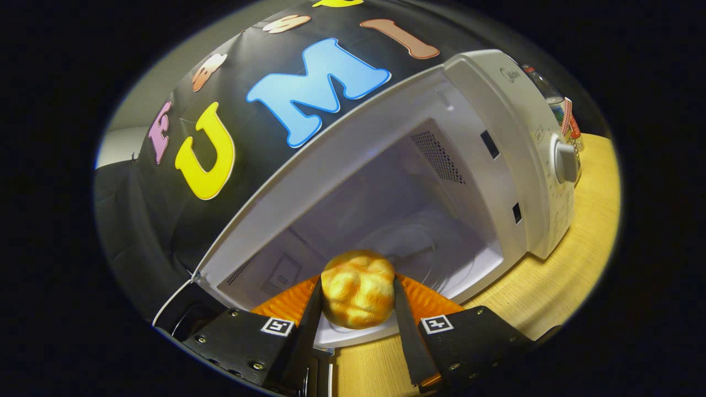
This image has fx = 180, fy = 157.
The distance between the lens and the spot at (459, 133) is 0.100 m.
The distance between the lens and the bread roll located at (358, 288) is 0.114 m.
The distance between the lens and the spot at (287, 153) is 0.441 m.
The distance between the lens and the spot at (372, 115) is 0.093 m.
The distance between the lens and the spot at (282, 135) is 0.426 m.
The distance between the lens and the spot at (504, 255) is 0.137 m.
